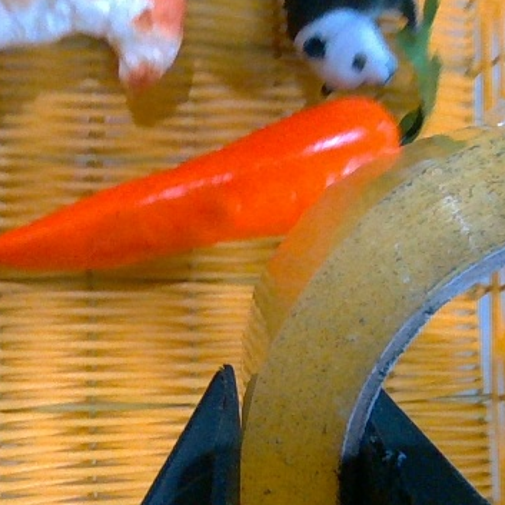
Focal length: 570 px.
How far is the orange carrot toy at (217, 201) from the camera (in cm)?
18.8
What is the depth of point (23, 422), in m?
0.198
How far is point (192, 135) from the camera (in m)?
0.213
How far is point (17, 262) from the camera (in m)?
0.188
